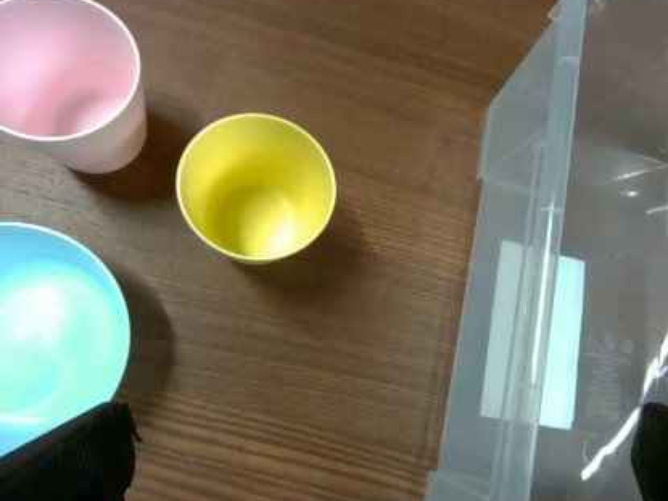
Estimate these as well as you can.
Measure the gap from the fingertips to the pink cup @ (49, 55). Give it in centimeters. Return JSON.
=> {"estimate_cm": 29.4}
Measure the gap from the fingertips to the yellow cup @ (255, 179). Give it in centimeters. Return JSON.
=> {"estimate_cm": 25.7}
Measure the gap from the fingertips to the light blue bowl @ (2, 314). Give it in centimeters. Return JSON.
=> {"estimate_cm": 28.8}
